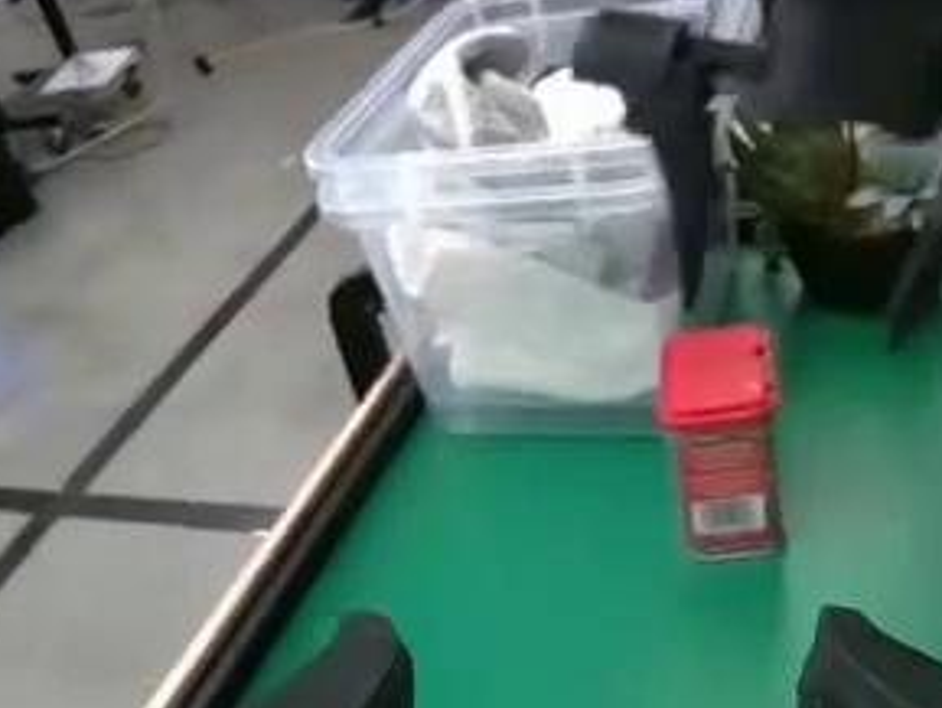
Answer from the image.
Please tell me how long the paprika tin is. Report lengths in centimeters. about 10.2 centimeters
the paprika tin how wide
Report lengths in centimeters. about 4.2 centimeters
